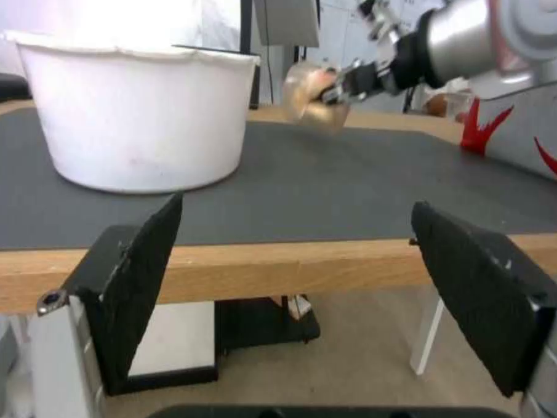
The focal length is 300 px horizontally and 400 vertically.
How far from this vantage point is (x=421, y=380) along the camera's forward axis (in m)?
1.210

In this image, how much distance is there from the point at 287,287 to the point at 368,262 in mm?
70

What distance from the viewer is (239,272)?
22.1cm

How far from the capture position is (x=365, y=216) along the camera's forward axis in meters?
0.295

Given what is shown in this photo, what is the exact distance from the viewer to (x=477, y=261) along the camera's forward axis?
93 millimetres

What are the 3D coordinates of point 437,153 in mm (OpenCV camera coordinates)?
(282, -74, 535)

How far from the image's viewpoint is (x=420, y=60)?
367 mm

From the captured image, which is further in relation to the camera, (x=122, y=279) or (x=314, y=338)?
(x=314, y=338)

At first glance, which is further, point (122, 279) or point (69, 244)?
point (69, 244)

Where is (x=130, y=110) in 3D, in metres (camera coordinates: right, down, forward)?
(-0.122, -0.061, 0.243)

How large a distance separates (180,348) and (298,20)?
151.7 centimetres

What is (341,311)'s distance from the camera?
1.481 m

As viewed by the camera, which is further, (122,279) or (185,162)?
(185,162)

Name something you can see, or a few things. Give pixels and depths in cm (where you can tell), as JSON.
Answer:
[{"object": "white bowl", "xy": [135, 111], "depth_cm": 24.3}, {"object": "clear bag", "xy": [313, 101]}]

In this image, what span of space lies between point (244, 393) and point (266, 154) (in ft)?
2.855

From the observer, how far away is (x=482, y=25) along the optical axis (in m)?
0.311

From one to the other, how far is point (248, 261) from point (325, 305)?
135.4cm

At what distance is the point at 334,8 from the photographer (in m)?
2.781
